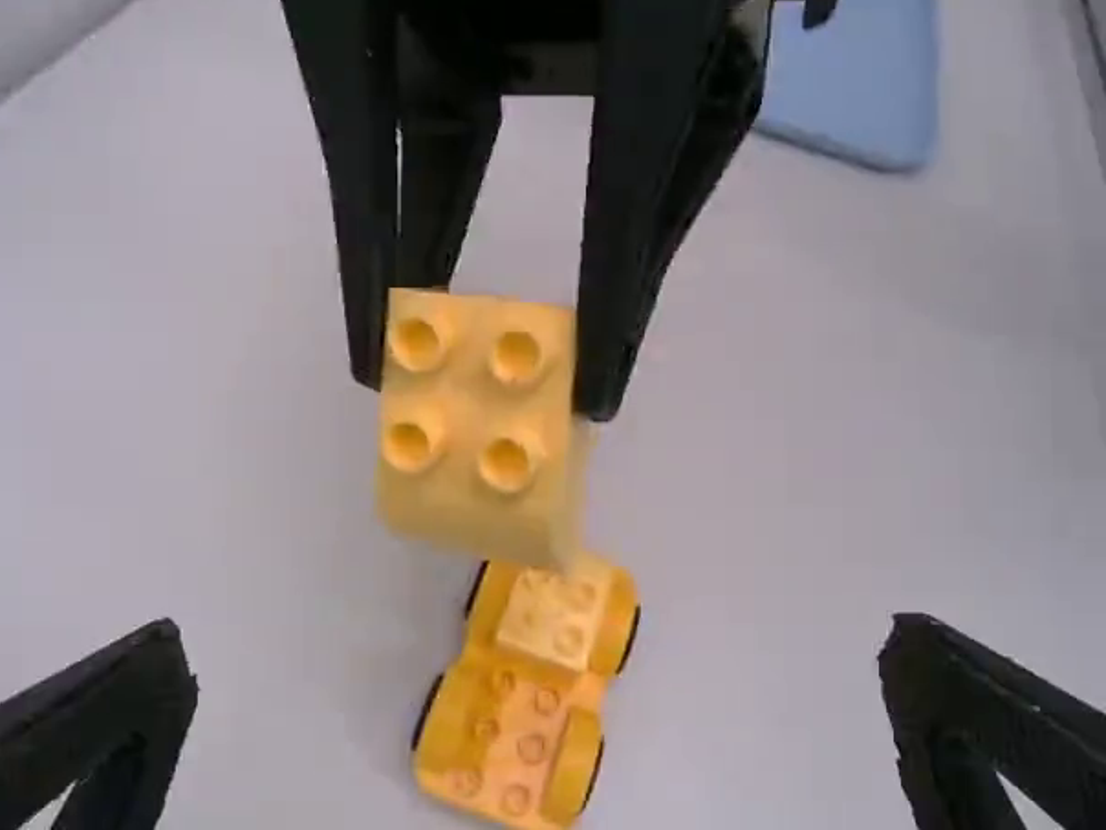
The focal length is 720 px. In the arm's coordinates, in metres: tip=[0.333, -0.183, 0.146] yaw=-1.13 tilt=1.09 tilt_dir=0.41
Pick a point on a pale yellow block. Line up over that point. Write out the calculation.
Pale yellow block: pixel (480, 462)
Where the gripper would land: (512, 808)
Error right in the picture ≈ -0.009 m
Error up in the picture ≈ 0.028 m
Picture right, in the arm's axes = (cos(yaw), sin(yaw)) = (cos(-1.13), sin(-1.13)) = (0.427, -0.904)
Picture up, in the arm's axes = (-sin(yaw), cos(yaw)) = (0.904, 0.427)
Move = error right × picture right + error up × picture up = -0.009 × (0.427, -0.904) + 0.028 × (0.904, 0.427) = (0.021, 0.020) m
Goal = tip + move = (0.333, -0.183) + (0.021, 0.020) = (0.354, -0.163) m
Length of the move = √(0.021² + 0.020²) = 0.029 m
Lined up to begin with (within 0.02 m)? 0.029 ≥ 0.02, so no
